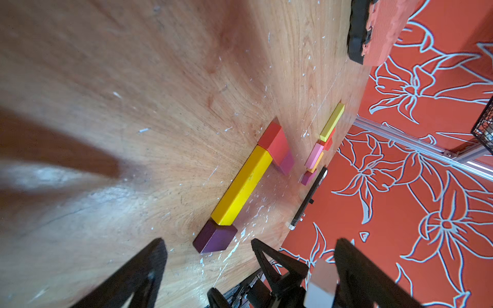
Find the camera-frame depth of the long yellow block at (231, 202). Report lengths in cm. Close to 18.5 centimetres.
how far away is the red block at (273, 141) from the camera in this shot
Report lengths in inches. 7.5 inches.
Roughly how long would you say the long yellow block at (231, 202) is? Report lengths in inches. close to 3.6 inches
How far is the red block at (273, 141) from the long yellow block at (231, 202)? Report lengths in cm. About 7.6 centimetres apart.
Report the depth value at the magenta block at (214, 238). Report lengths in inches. I'd estimate 7.3 inches.
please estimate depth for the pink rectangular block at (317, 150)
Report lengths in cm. Roughly 41.2 centimetres.
